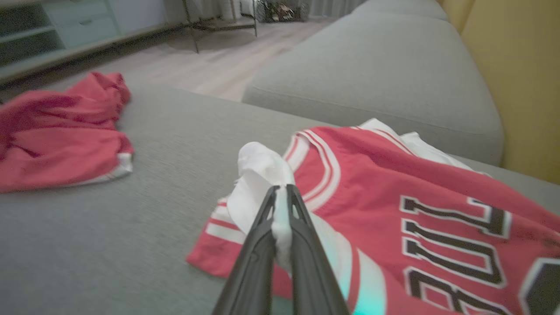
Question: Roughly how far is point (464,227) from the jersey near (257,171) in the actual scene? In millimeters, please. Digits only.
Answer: 139

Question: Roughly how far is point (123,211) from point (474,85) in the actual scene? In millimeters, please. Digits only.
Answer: 672

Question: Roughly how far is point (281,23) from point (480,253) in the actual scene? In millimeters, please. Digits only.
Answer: 3262

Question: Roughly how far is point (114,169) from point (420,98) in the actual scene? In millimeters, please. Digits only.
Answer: 492

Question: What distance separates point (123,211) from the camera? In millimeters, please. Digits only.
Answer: 189

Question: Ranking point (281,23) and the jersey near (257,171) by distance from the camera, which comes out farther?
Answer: point (281,23)

